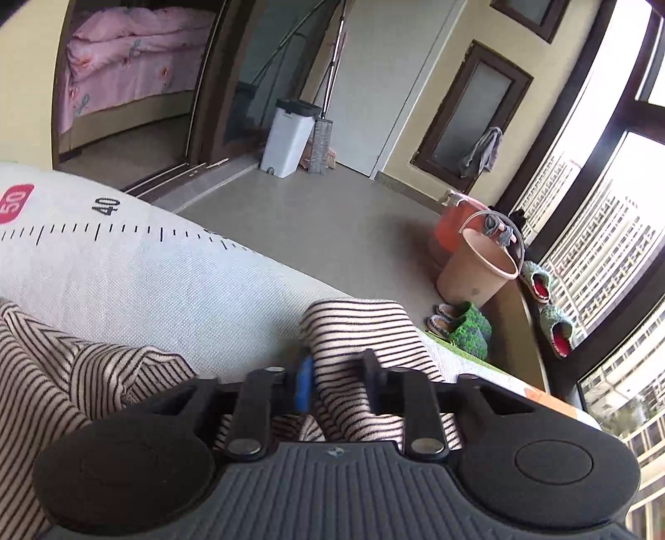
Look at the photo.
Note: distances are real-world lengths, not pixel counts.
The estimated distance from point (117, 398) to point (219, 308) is 8.4 cm.
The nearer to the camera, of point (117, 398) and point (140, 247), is point (117, 398).
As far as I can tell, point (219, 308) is 17.4 cm from the camera.
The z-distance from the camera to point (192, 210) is 106.8 cm.
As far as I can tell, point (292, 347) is 17.4 cm from the camera.
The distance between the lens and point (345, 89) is 164.3 cm.
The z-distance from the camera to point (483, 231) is 121.3 cm.
